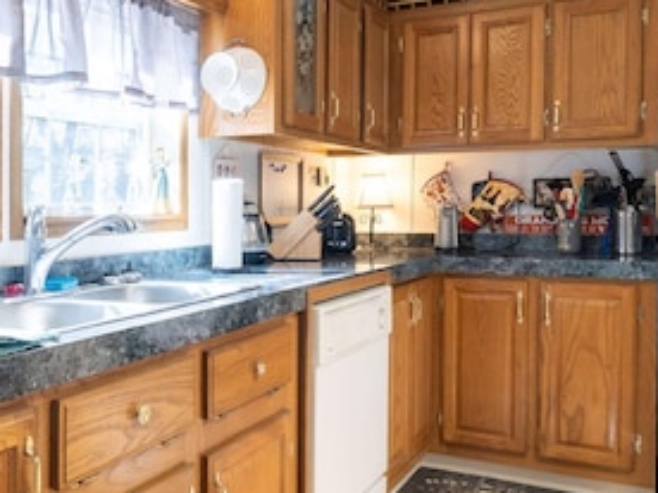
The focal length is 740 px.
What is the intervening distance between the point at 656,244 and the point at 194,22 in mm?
2272

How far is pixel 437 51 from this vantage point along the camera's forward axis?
365 cm

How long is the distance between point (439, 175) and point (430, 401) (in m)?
1.20

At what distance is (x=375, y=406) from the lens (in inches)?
102

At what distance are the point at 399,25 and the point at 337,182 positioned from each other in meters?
0.84

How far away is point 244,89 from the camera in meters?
2.57

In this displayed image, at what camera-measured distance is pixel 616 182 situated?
143 inches

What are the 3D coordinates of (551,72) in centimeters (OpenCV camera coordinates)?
(97, -78, 345)

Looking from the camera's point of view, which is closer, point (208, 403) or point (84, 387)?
point (84, 387)

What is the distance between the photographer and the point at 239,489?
1.77 m

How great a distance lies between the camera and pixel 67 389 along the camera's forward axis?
3.97 ft

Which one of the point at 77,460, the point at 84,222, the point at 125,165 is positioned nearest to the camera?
the point at 77,460

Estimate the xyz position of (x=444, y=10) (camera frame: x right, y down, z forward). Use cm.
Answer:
(53, -112, 361)

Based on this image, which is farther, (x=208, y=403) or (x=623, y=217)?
(x=623, y=217)

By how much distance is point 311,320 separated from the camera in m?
2.10

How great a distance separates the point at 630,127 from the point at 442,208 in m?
0.89

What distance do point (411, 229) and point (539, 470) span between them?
52.3 inches

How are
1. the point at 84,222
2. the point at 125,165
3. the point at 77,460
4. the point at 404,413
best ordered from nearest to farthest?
the point at 77,460 < the point at 84,222 < the point at 125,165 < the point at 404,413

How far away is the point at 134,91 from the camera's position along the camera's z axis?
7.42 feet

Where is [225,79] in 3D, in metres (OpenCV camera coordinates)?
(-0.37, -0.59, 2.56)

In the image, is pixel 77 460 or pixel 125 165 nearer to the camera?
pixel 77 460

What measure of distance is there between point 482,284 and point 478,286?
23mm

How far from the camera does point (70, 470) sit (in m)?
1.21
